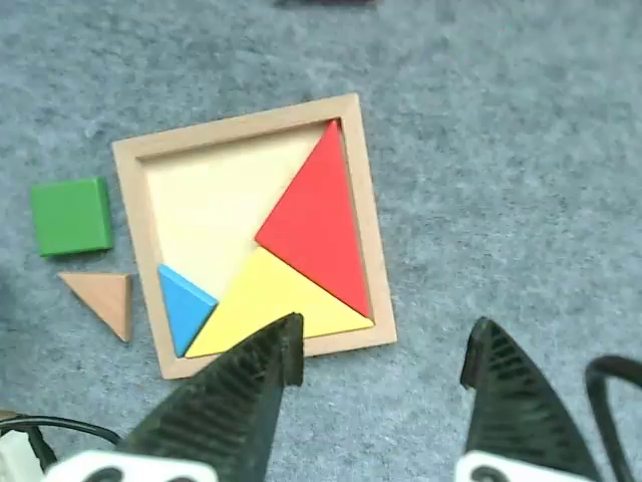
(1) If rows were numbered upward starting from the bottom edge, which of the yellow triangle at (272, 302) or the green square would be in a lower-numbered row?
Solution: The yellow triangle.
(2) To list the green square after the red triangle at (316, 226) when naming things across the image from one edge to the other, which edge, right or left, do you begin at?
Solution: Right.
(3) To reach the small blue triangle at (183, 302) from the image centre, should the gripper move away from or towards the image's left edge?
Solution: Towards.
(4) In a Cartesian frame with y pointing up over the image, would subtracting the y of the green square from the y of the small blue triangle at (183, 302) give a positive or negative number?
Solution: Negative.
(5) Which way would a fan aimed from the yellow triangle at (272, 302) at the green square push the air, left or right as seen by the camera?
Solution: Left.
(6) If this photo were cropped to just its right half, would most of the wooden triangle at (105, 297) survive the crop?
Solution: No.
